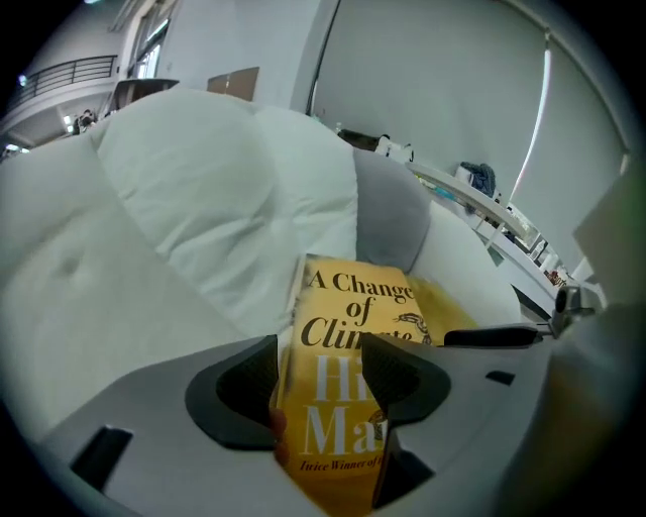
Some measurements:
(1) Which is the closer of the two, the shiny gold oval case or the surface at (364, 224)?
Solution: Not visible.
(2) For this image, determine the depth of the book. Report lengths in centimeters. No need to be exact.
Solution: Roughly 17 centimetres.
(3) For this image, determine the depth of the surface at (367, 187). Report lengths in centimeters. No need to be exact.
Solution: Roughly 31 centimetres.
